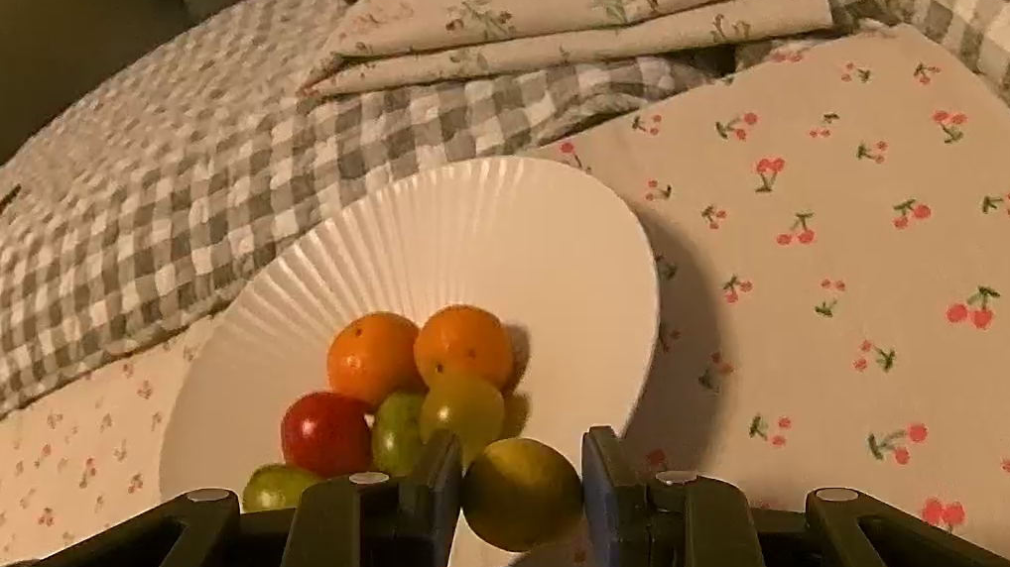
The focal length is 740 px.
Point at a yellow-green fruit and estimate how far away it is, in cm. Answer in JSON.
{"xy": [521, 489], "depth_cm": 12.4}
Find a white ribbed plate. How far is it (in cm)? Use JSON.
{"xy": [521, 238], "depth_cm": 30.0}
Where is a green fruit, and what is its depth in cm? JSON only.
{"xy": [394, 439], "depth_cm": 25.2}
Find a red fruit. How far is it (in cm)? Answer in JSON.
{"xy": [322, 425], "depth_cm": 25.5}
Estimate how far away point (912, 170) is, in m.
0.241
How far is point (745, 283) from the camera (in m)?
0.261
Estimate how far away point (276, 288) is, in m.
0.338
